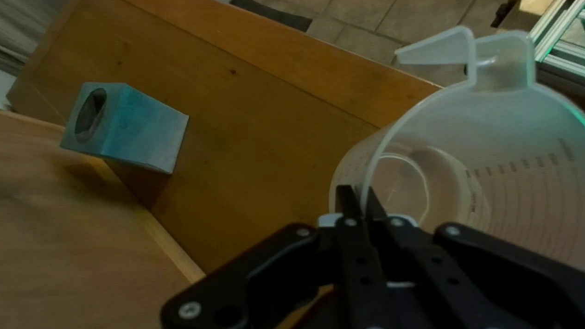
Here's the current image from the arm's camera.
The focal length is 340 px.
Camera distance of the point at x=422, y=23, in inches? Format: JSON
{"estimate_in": 57.2}
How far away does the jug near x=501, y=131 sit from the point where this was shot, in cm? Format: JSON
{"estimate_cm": 19.2}
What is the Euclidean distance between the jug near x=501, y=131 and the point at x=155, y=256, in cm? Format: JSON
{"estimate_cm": 45.3}
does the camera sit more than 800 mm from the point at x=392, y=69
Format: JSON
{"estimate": false}
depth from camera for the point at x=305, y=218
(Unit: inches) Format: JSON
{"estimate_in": 18.3}
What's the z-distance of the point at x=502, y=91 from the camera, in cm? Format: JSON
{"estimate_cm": 16.6}
